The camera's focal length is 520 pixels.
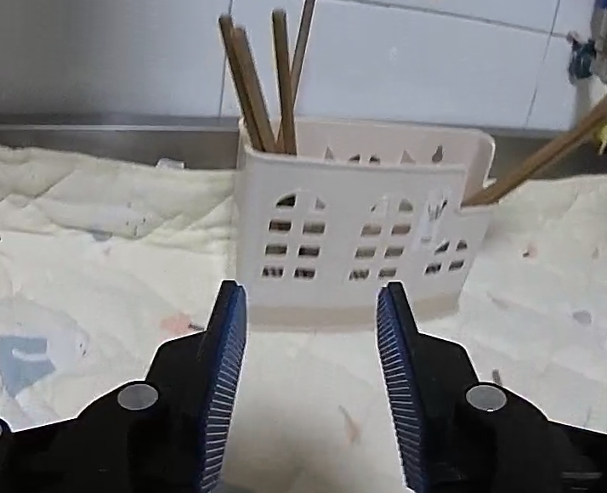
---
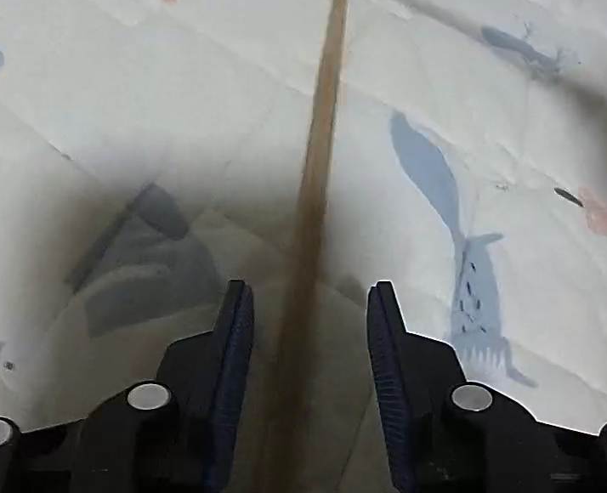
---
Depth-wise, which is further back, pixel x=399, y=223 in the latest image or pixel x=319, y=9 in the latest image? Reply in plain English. Pixel x=319, y=9 in the latest image is the farther one.
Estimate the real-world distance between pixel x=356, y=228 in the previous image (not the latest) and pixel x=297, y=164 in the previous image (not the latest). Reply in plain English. Estimated: 2.5 inches.
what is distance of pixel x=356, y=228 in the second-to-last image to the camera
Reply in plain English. Its depth is about 13.7 inches.
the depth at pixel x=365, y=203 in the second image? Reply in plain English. I'd say 6.3 inches.
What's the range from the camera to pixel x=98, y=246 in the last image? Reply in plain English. Close to 5.3 inches.
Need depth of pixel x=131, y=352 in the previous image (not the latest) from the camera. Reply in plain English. Depth: 13.5 inches.
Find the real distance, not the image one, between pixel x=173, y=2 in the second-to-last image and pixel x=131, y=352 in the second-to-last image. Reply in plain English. It comes to 10.2 inches.
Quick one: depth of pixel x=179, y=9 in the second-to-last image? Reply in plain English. I'd say 14.4 inches.
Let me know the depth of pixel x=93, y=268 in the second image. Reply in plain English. That's 5.1 inches.
